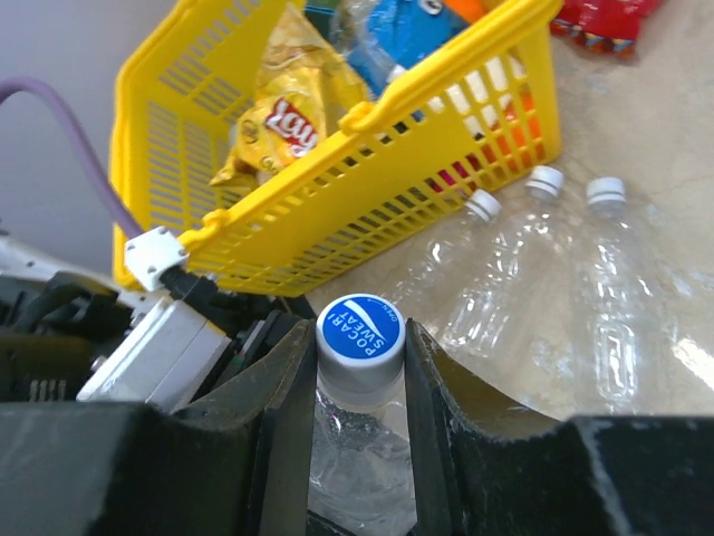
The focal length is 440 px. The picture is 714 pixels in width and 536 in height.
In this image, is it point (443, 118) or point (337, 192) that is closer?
point (443, 118)

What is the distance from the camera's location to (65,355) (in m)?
0.212

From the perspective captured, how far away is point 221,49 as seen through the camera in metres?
0.538

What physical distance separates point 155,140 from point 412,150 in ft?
1.140

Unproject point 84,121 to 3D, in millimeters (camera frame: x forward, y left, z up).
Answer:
(593, 385, 210)

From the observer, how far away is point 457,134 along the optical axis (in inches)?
14.16

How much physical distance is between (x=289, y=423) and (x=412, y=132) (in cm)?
29.0

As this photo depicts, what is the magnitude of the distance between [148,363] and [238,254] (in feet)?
0.971

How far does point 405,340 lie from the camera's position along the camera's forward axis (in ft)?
0.441

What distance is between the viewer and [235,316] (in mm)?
533

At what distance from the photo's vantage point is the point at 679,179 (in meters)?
0.393

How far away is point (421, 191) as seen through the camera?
0.441 metres

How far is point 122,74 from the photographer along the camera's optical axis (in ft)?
1.752

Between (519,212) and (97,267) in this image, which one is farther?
(97,267)

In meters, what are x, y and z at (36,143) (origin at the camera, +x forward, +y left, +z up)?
(0.586, 0.446, 0.178)

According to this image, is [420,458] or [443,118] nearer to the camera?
[420,458]

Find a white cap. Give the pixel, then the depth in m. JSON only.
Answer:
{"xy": [544, 180], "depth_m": 0.415}

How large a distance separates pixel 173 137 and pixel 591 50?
50.3 cm
